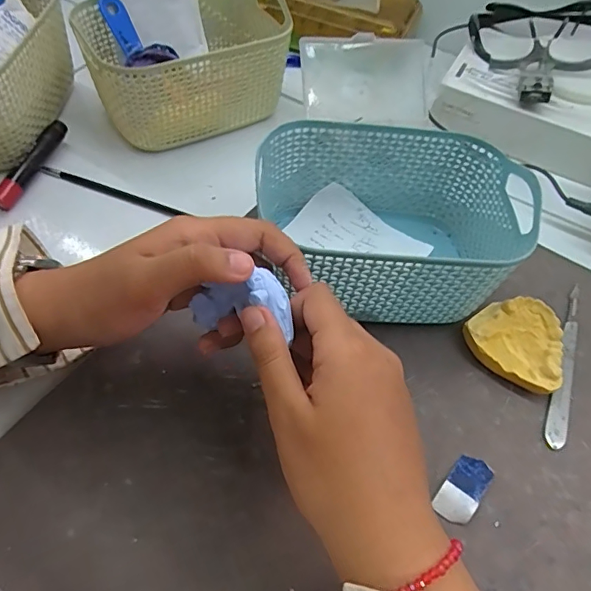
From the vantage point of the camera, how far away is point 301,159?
346 mm

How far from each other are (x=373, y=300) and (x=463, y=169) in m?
0.129

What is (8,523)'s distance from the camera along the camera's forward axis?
244 mm

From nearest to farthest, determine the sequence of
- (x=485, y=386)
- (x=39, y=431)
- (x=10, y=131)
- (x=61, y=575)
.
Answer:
(x=61, y=575) → (x=39, y=431) → (x=485, y=386) → (x=10, y=131)

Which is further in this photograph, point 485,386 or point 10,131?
point 10,131

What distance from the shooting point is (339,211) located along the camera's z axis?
37.4cm

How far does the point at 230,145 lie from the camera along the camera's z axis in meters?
0.445

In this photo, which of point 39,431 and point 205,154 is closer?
point 39,431

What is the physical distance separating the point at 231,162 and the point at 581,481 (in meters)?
0.375

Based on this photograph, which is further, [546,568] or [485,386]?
[485,386]

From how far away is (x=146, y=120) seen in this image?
384mm

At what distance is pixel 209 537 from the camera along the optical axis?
252 millimetres

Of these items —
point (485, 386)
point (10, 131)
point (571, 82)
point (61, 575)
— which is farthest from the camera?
point (571, 82)

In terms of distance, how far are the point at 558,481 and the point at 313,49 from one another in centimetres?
37.3

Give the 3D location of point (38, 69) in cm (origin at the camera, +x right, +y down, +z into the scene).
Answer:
(-20.0, -17.6, 37.4)

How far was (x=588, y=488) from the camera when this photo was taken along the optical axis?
280mm

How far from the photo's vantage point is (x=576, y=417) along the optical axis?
0.305 meters

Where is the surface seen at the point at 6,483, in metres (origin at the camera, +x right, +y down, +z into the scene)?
(-0.153, 0.099, 0.253)

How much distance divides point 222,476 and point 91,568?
7.7 centimetres

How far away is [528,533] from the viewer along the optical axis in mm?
265

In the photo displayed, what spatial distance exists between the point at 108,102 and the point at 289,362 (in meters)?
0.288

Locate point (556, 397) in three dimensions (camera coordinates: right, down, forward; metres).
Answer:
(0.169, 0.066, 0.310)

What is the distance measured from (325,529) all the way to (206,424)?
11.6cm
